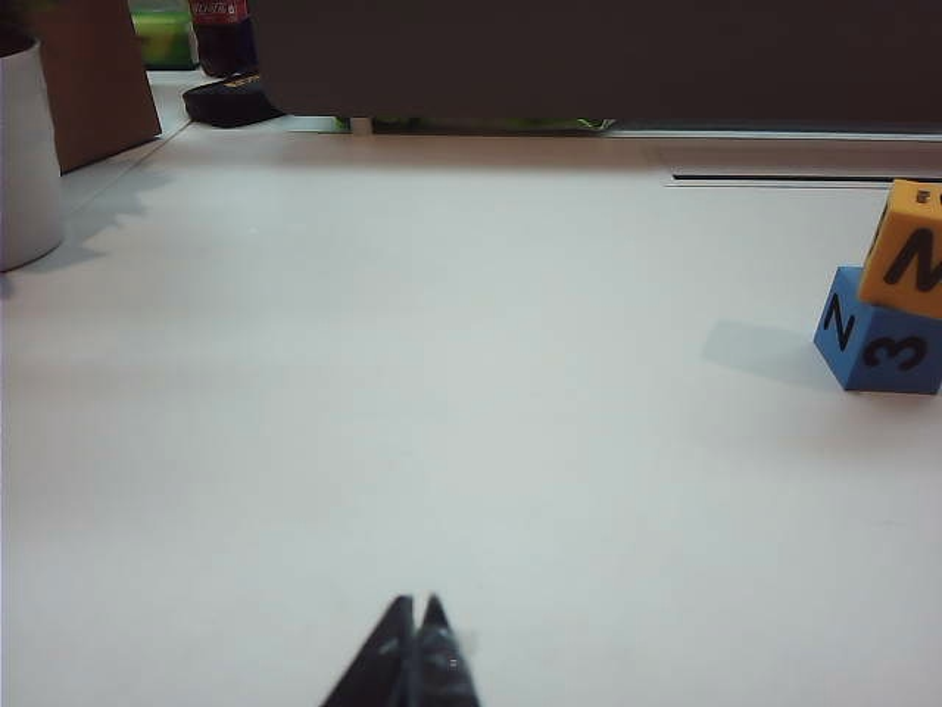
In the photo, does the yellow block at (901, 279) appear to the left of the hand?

Nope.

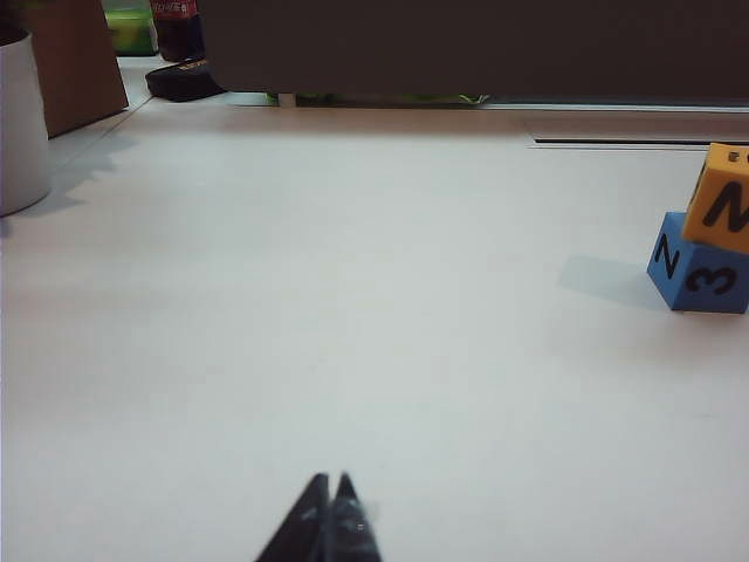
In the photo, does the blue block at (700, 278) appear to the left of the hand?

Nope.

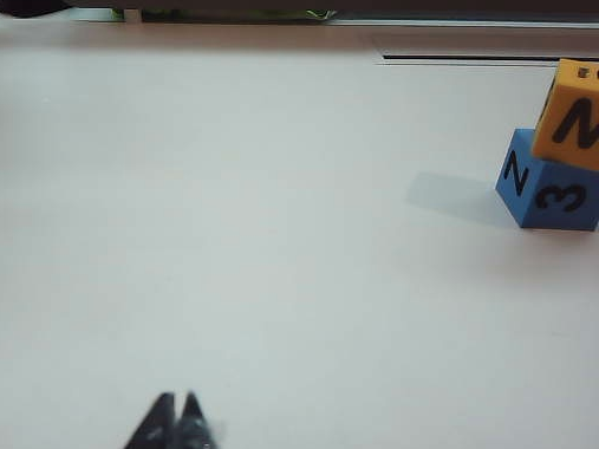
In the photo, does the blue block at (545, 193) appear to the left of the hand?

Nope.

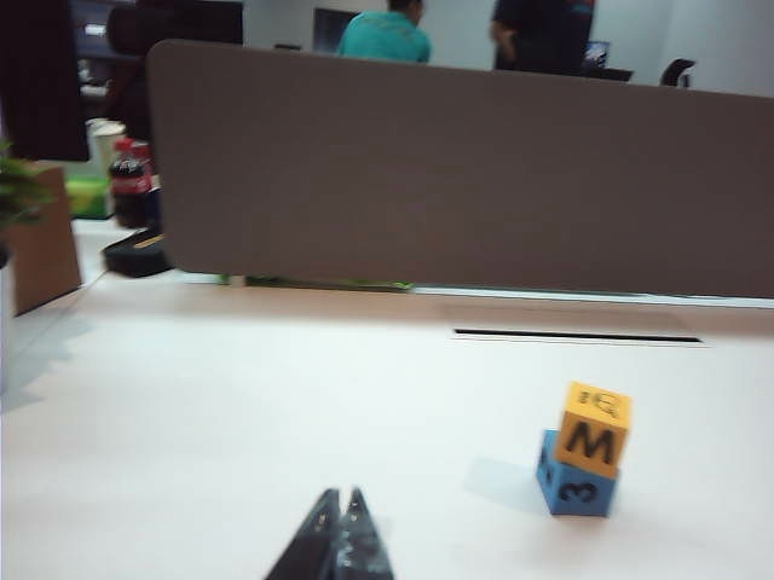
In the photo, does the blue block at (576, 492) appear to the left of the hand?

Nope.

